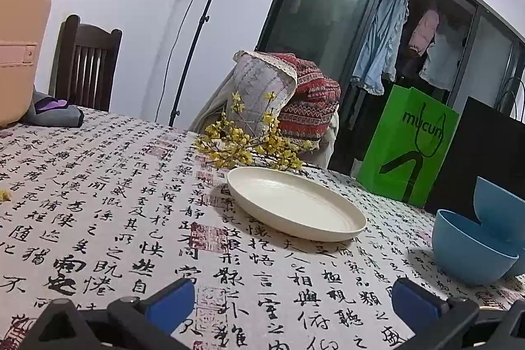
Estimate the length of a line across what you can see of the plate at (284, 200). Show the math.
Physical size ≈ 19.8 cm
Opposite edges: (227, 179), (361, 231)
Apparent size = √((361 − 227)² + (231 − 179)²) = 144 px
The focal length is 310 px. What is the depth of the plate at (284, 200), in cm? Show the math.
Depth = focal length × physical size ÷ apparent size = 310 × 19.8 ÷ 144 = 42.6 cm
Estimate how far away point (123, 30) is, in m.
1.030
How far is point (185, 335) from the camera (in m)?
0.177
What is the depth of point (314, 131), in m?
1.223
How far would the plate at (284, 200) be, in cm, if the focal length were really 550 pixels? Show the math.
Depth = focal length × physical size ÷ apparent size = 550 × 19.8 ÷ 144 = 75.6 cm
